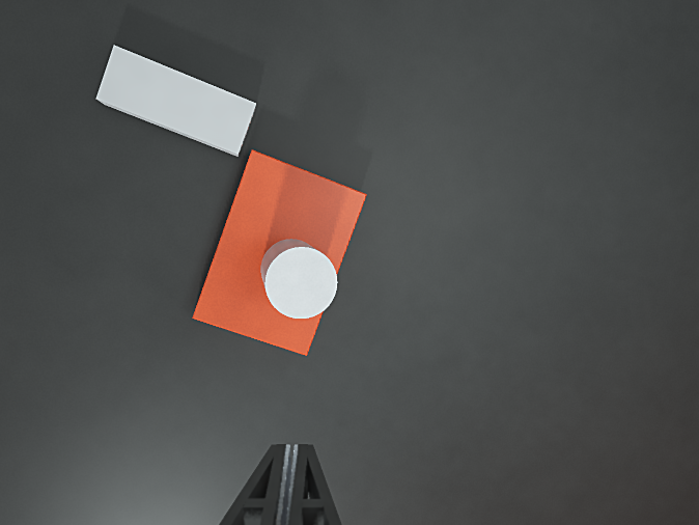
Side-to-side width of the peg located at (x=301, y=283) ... 2.7 centimeters
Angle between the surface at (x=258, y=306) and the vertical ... 90 degrees
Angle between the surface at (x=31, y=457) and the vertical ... 90 degrees
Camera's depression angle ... 78 degrees
